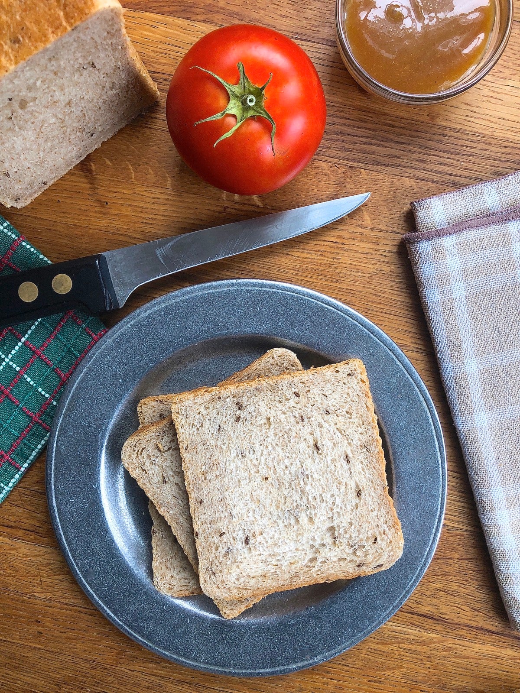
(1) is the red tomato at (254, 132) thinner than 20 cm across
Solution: yep
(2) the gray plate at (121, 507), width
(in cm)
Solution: 23.0 cm
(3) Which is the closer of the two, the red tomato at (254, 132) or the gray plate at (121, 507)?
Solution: the red tomato
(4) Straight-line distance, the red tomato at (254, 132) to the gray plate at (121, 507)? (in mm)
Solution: 233 mm
